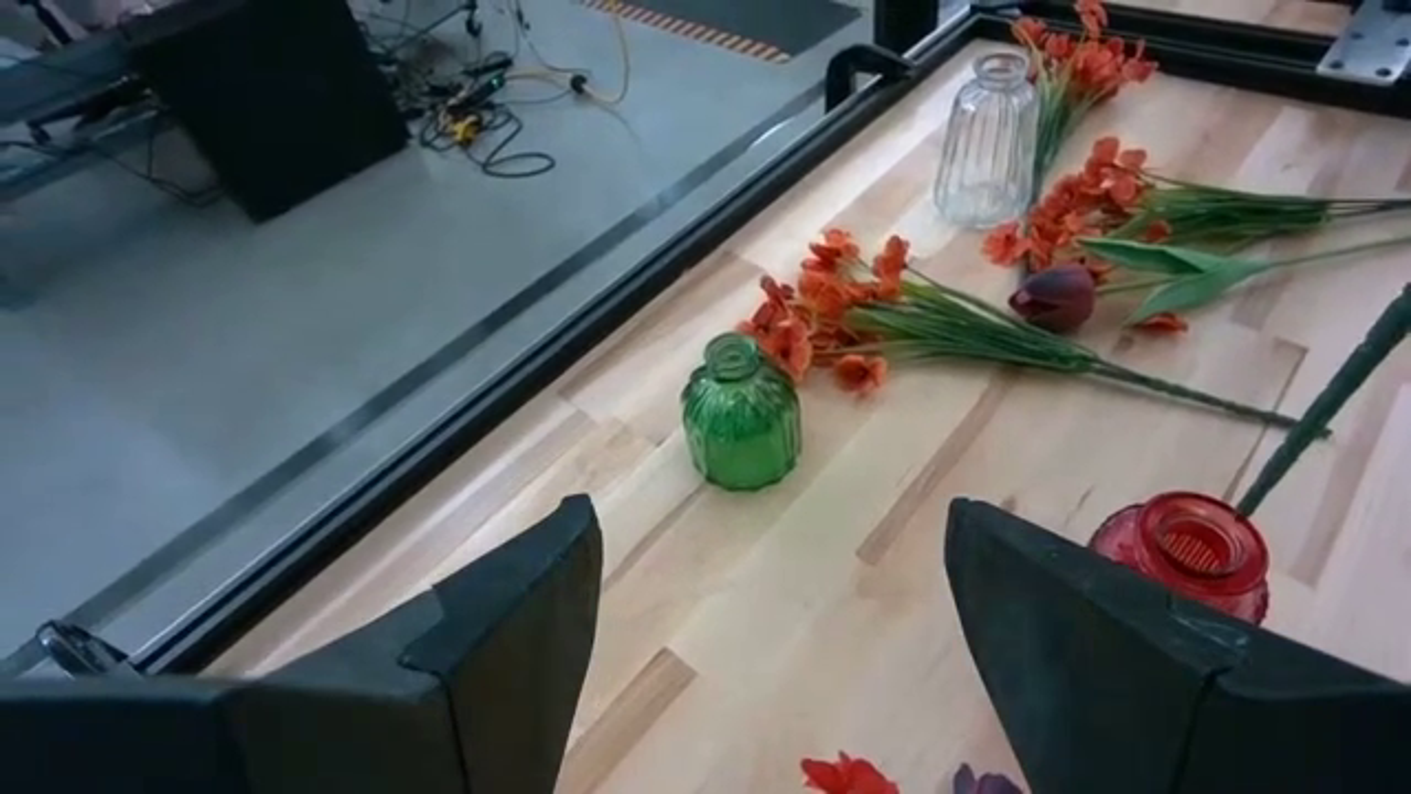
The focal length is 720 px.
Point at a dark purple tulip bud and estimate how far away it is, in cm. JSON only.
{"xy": [1054, 296], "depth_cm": 42.4}
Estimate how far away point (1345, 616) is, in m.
0.31
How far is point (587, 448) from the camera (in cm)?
43.4
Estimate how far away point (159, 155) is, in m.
2.84
